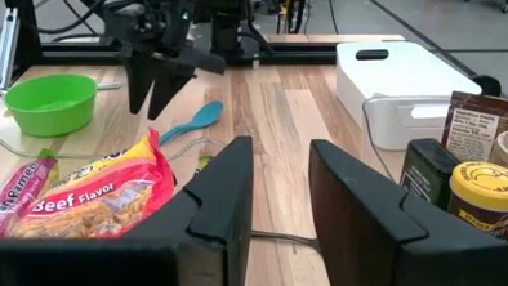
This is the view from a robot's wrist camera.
**Question:** Which direction would be a mistaken instruction for sliding from the ramen packet seen at [93, 205] over to the yellow-lidded jar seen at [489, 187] in this image, left or right?
**Answer:** left

**Question:** In the camera image, does the ramen packet seen at [93, 205] fail to be on the gripper's right?
**Answer:** yes

**Question:** If the yellow-lidded jar were nudged toward the picture's centre line, which way would it travel, right or left?
**Answer:** left

